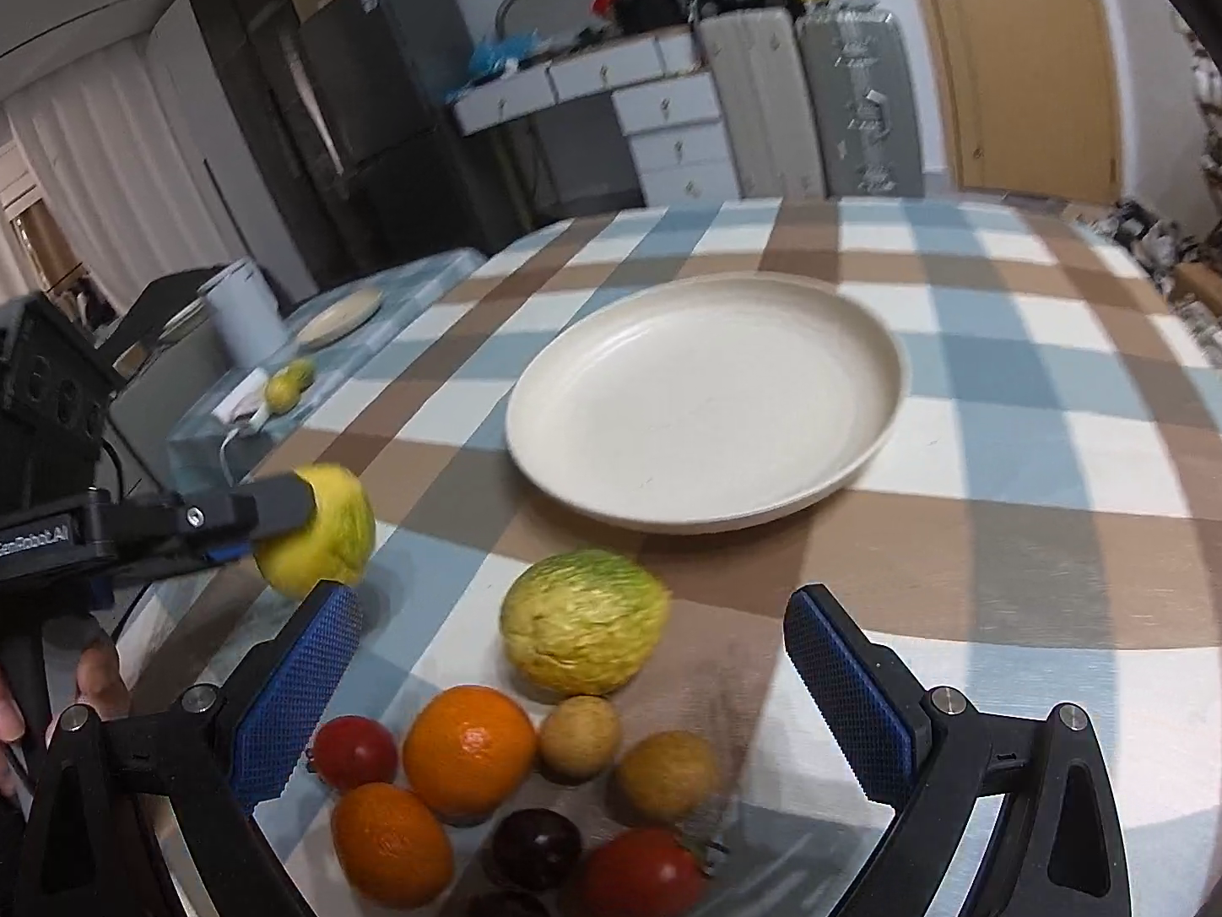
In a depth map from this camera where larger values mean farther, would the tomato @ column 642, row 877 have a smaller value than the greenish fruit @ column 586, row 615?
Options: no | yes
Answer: yes
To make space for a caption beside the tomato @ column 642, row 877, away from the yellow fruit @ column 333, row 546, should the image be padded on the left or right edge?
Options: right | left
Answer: right
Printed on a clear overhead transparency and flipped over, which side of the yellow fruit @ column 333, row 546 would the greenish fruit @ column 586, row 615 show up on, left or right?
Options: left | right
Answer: left
